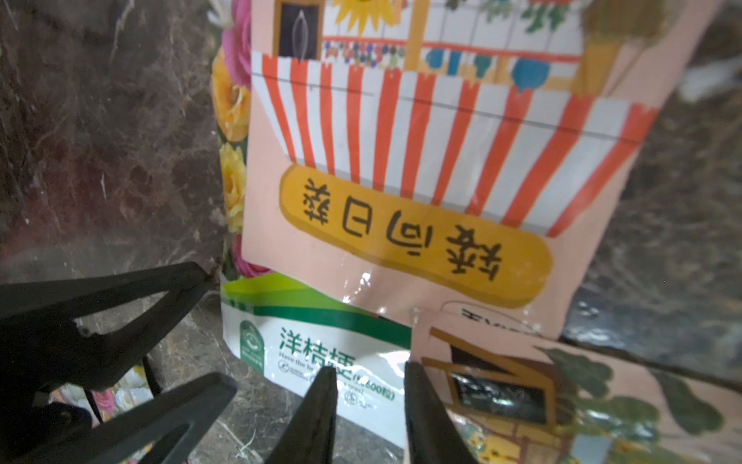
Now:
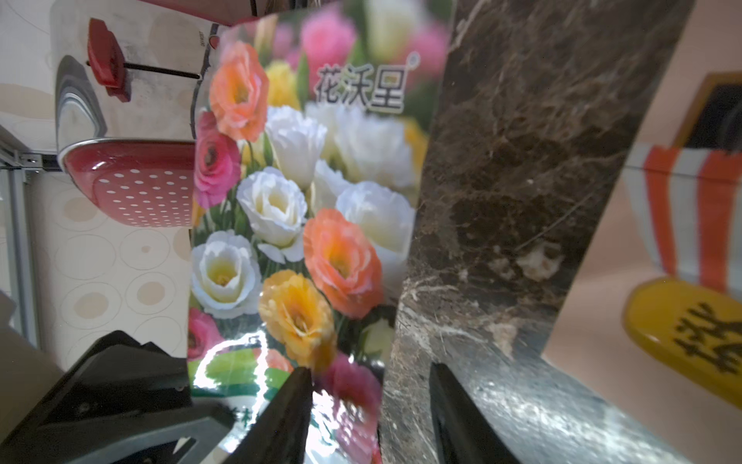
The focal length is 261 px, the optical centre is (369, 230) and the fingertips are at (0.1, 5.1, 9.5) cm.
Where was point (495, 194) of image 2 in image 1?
[196, 150]
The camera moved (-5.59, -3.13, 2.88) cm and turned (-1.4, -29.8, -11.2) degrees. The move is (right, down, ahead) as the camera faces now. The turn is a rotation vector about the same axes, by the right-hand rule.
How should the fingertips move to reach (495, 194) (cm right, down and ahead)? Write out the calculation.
In image 1: (196, 150)
Lens distortion: small
Corrected for the turn = (196, 150) rotated by (1.4, 29.8, 11.2) degrees = (366, 141)
Disparity in x = 366 − 495 = -129 px
Pixels from centre = 366 − 369 = -3 px
Depth = (focal length × move right − pixels from centre × move ahead) / disparity = (261 × (-5.59) − (-3) × 2.88) / (-129) = (-1458.99 − (-8.64)) / (-129) = -1450.35 / (-129) = 11.2 cm
Right of the camera = (x − centre x) × depth / focal length = (495 − 369) × 11.2 / 261 = 5.4 cm
Down from the camera = (y − centre y) × depth / focal length = (194 − 230) × 11.2 / 261 = -1.5 cm
From the fingertips = (right, down, depth) − fingertips = (5.4, -1.5, 11.2) − (0.1, 5.1, 9.5) = (5.3, -6.6, 1.7) cm
If I closed now, would that point be between the fingertips? no
